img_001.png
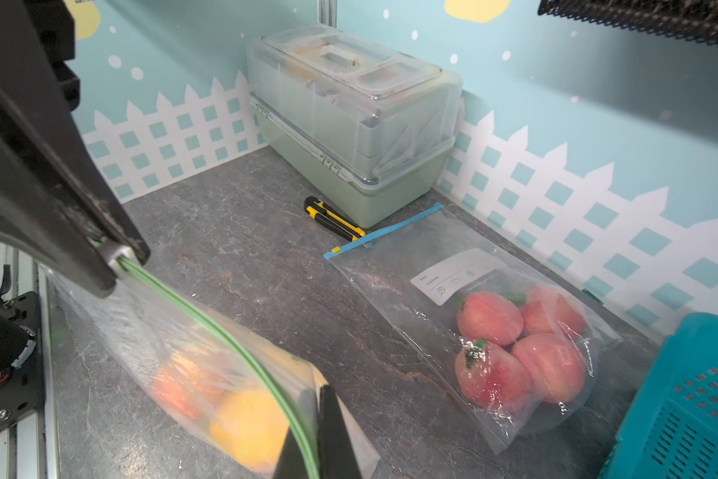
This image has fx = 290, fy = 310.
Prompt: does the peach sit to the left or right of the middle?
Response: right

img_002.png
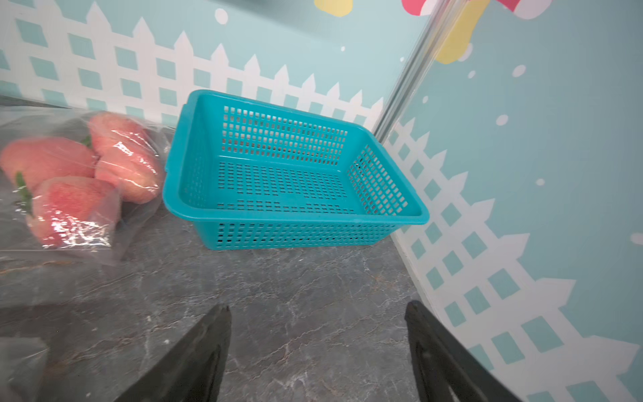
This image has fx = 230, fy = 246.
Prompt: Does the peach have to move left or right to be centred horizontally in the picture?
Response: right

